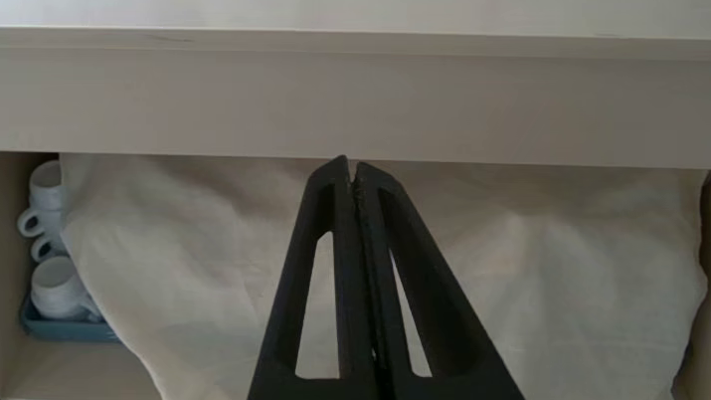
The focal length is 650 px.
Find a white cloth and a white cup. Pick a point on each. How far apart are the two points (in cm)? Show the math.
White cloth: pixel (567, 240), depth ≈ 65.3 cm
White cup: pixel (59, 293), depth ≈ 77.1 cm
Gap in the image plane ≈ 56.0 cm
Depth gap = 77.1 − 65.3 = 11.8 cm
Distance = √(gap in the image plane² + depth gap²) = √(56.0² + 11.8²) = 57.2 cm
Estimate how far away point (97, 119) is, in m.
0.440
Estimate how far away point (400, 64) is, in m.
0.390
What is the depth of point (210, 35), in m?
0.385
